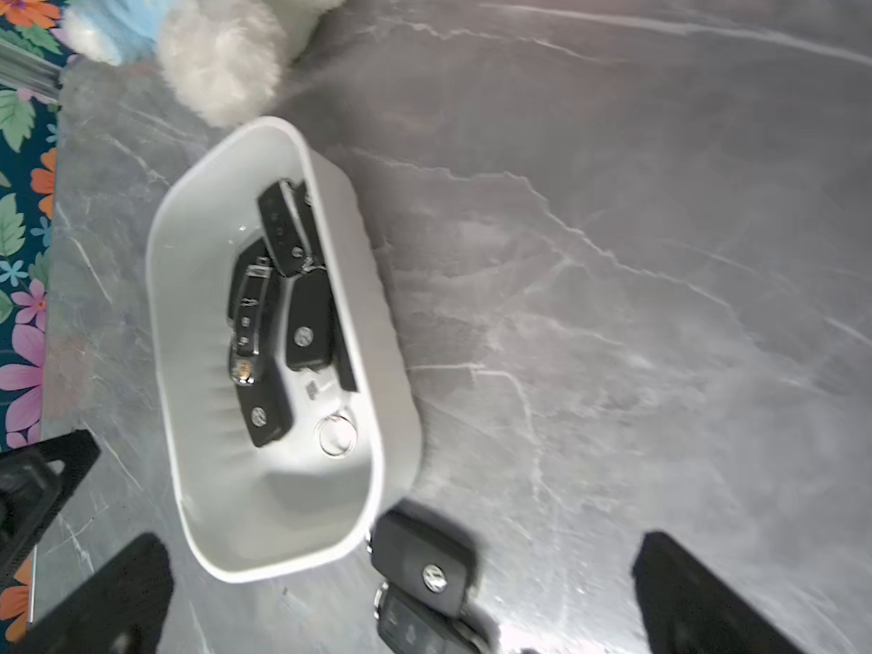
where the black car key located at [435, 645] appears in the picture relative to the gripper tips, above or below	below
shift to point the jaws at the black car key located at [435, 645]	2.7 centimeters to the right; 18.2 centimeters down
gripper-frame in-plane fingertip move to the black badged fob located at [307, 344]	5.0 centimeters to the left; 7.8 centimeters down
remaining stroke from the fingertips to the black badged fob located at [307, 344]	19.6 centimeters
